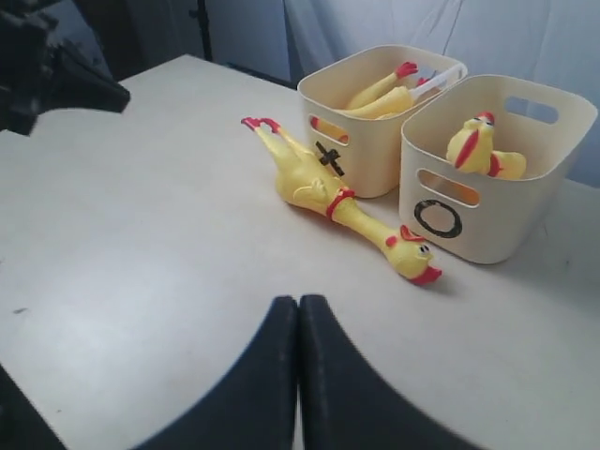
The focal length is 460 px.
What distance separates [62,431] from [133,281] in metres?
0.187

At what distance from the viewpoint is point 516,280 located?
22.25 inches

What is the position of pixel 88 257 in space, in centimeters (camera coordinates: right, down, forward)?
(-28.3, 7.0, 62.7)

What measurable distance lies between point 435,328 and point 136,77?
2.871 feet

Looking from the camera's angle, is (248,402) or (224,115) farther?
(224,115)

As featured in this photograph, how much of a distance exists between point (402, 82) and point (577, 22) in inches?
10.69

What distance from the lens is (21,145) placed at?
2.812ft

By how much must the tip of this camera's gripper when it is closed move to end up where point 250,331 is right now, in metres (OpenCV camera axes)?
(-0.053, 0.111, 0.404)

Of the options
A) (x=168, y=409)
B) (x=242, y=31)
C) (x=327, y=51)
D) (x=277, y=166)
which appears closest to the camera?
(x=168, y=409)

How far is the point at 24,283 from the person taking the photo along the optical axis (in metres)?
0.597

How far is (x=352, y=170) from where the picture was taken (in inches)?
25.99

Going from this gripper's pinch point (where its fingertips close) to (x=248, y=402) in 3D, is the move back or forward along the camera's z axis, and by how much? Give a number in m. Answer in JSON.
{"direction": "back", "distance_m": 0.049}

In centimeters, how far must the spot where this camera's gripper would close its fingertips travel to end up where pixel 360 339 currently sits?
41.3

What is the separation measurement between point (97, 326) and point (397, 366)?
1.118ft

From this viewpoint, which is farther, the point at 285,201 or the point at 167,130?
the point at 167,130

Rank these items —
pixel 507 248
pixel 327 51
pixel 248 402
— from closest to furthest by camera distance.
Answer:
pixel 248 402, pixel 507 248, pixel 327 51

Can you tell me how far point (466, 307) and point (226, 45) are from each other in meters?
1.307

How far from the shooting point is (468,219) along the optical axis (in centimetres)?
54.5

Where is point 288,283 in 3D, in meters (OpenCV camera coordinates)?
(-0.013, 0.098, 0.575)

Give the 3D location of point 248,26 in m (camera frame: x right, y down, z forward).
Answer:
(-0.154, -0.555, 1.442)

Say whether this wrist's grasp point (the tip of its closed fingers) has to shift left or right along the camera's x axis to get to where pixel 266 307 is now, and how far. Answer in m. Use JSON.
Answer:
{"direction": "left", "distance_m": 0.037}

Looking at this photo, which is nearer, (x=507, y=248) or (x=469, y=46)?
(x=507, y=248)

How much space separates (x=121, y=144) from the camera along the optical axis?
2.769 feet

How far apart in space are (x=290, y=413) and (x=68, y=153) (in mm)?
872

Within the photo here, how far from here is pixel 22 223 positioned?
0.687 m

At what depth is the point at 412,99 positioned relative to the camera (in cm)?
70.6

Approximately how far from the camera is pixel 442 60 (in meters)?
0.740
